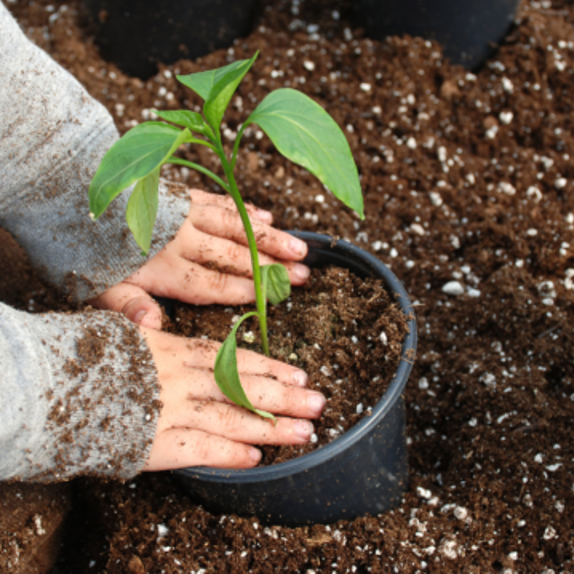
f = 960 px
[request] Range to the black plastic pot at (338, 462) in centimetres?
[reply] 61.9
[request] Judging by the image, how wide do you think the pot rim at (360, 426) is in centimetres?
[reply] 15.1
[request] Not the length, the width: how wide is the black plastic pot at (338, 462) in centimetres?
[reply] 17.6
